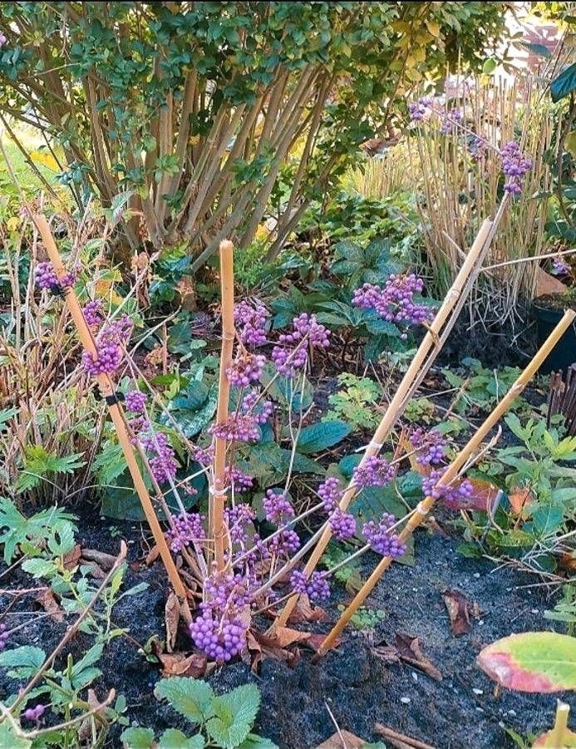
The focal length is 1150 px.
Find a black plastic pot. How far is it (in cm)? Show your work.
Location: (562, 346)
Edges: (537, 299), (565, 371)
Span in the image = sqrt((565 - 537)**2 + (371 - 299)**2) = 77 px
Real span ~ 14.6 cm
Distance = focal length * real span / span in the image = 1150 * 14.6 / 77 = 218.1 cm
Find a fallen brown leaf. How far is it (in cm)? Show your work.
Location: (407, 654)
Edges: (376, 645), (441, 674)
Span in the image = sqrt((441 - 376)**2 + (674 - 645)**2) = 71 px
Real span ~ 7.8 cm
Distance = focal length * real span / span in the image = 1150 * 7.8 / 71 = 126.3 cm
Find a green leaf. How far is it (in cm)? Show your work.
Location: (187, 697)
Edges: (158, 682), (212, 712)
Span in the image = sqrt((212 - 158)**2 + (712 - 682)**2) = 62 px
Real span ~ 5.7 cm
Distance = focal length * real span / span in the image = 1150 * 5.7 / 62 = 105.7 cm
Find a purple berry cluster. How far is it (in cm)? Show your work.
Location: (222, 618)
Edges: (216, 662), (228, 574)
Span in the image = sqrt((228 - 216)**2 + (662 - 574)**2) = 89 px
Real span ~ 8.0 cm
Distance = focal length * real span / span in the image = 1150 * 8.0 / 89 = 103.4 cm
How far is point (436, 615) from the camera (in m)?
1.351
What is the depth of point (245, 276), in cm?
220.5
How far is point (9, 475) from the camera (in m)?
1.396
